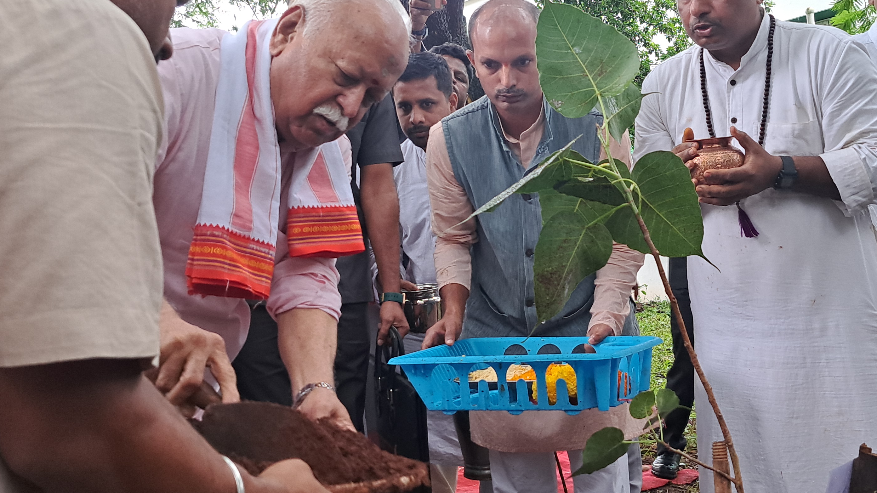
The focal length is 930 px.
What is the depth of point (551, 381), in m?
2.20
